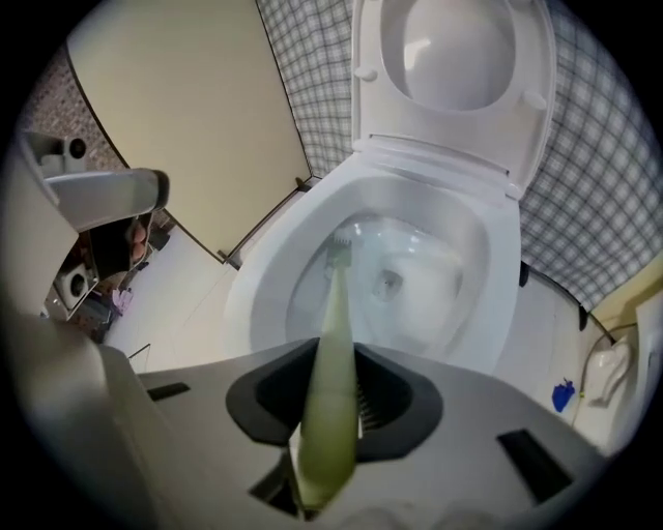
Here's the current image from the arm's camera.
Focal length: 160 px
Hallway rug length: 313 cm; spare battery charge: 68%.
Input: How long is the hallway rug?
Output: The hallway rug is 313 cm long.
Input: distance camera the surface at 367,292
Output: 15.3 inches
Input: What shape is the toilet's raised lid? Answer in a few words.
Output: A rounded oval
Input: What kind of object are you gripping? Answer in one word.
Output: Brush
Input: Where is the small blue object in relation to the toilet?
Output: The small blue object is on the floor to the right of the toilet.
